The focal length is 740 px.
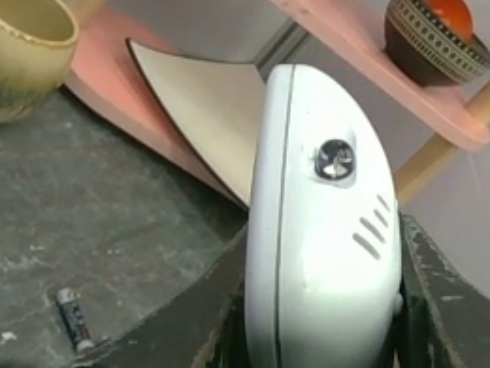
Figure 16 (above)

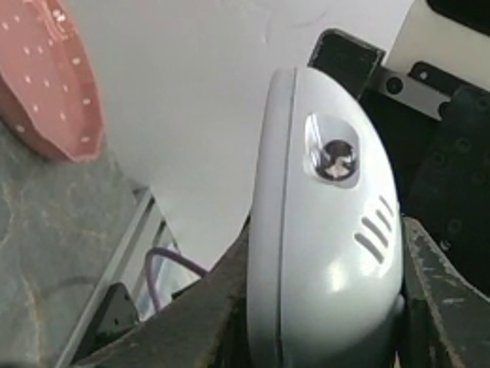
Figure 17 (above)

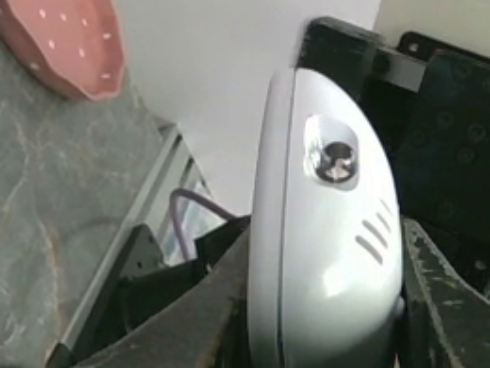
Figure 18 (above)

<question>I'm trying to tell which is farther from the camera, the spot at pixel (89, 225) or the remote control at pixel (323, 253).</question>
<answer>The spot at pixel (89, 225)</answer>
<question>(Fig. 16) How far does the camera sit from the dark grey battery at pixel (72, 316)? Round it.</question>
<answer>Approximately 46 centimetres</answer>
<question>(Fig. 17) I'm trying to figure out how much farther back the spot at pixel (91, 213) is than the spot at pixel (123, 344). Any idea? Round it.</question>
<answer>Approximately 59 centimetres</answer>
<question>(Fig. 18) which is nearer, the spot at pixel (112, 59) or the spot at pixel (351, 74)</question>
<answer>The spot at pixel (351, 74)</answer>
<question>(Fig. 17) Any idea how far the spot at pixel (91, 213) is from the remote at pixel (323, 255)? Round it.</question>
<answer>Approximately 61 centimetres</answer>
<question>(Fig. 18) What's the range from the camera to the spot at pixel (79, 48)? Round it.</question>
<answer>Approximately 63 centimetres</answer>
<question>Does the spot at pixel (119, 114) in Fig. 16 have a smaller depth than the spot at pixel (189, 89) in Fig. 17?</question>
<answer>Yes</answer>
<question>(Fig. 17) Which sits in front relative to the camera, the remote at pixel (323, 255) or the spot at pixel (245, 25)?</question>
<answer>The remote at pixel (323, 255)</answer>
